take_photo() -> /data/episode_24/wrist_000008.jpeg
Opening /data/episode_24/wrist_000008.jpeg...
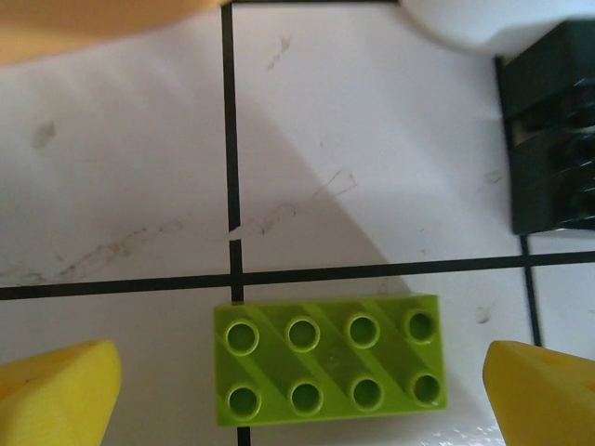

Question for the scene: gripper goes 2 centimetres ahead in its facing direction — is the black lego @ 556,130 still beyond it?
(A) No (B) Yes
B
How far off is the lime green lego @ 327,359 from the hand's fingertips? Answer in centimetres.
0.9 centimetres
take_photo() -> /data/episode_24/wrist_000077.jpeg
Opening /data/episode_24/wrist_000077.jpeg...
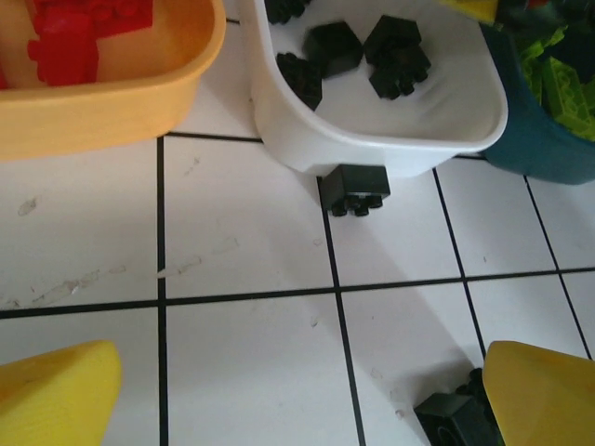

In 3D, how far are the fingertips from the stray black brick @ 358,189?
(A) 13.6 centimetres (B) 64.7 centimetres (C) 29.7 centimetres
A
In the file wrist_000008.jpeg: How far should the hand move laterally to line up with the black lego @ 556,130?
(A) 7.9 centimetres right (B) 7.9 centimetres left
A
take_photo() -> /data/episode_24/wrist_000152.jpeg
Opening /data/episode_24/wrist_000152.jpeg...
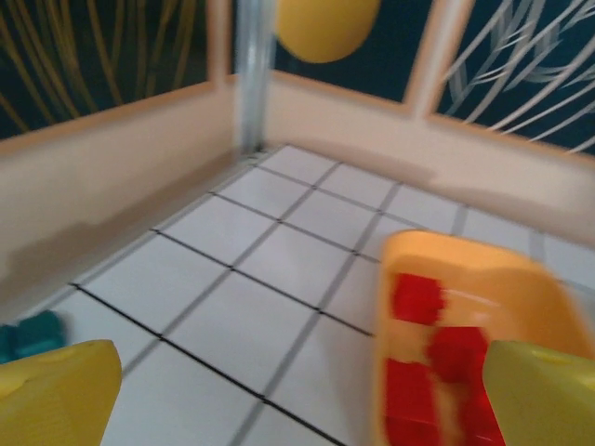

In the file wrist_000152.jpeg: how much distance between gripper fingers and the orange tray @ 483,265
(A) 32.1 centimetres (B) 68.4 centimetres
A
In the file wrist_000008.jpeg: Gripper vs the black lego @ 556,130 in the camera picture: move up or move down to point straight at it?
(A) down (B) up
B
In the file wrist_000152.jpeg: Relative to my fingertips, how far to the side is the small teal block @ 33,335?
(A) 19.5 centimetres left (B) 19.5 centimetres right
A
